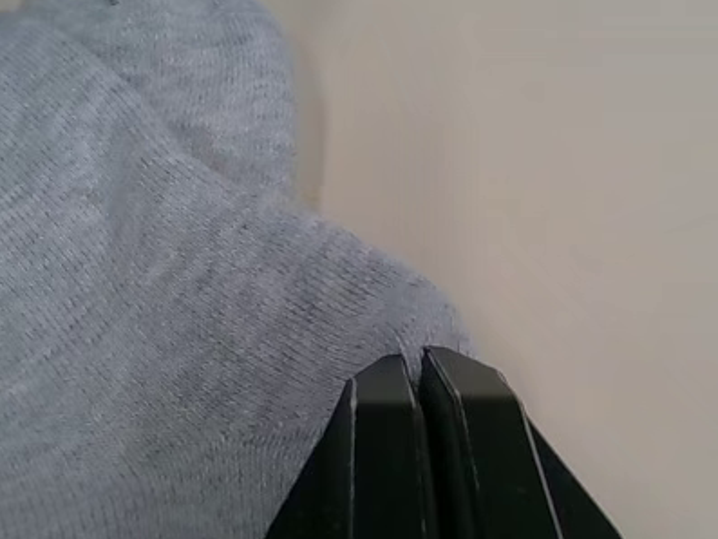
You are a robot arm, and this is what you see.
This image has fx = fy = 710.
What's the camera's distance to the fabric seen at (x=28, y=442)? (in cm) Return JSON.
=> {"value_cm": 9.1}
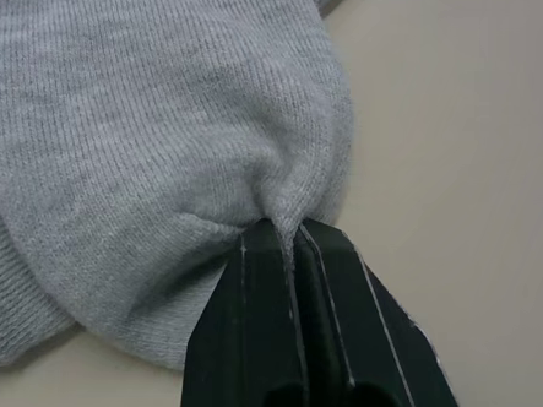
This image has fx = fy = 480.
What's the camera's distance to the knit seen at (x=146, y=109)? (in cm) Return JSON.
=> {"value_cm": 9.7}
